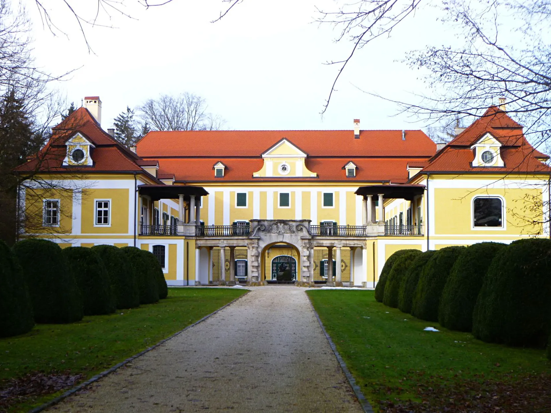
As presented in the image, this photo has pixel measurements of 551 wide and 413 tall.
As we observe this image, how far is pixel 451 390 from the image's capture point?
840 centimetres

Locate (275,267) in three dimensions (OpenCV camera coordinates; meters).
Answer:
(-0.01, 4.99, 52.50)

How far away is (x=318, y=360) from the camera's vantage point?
10.6 meters

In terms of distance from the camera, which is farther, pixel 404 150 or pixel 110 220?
pixel 404 150

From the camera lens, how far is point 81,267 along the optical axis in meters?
18.2

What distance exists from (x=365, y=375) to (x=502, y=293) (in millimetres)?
4616

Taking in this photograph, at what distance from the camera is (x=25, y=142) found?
2738 centimetres

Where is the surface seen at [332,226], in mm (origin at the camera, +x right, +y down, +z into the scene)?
(3634, 1314, 41330)

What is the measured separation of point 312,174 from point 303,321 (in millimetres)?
35810

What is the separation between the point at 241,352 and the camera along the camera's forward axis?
1153 centimetres

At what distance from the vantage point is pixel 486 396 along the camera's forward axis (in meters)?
8.09

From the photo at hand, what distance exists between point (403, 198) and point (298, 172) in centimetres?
1023

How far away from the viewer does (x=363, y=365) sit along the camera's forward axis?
1022 centimetres

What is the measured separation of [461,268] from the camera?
50.0ft

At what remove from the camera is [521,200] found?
40.5 m

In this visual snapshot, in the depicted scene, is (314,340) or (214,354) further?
(314,340)

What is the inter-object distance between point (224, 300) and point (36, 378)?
1707 centimetres

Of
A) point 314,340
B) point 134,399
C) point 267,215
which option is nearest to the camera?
point 134,399

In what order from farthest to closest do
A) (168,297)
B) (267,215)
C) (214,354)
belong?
1. (267,215)
2. (168,297)
3. (214,354)

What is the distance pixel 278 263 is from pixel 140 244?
14.6 meters

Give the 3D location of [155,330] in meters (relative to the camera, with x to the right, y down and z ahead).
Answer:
(-2.78, 2.86, 14.83)

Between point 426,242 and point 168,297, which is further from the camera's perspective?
point 426,242

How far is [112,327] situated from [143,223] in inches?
1121
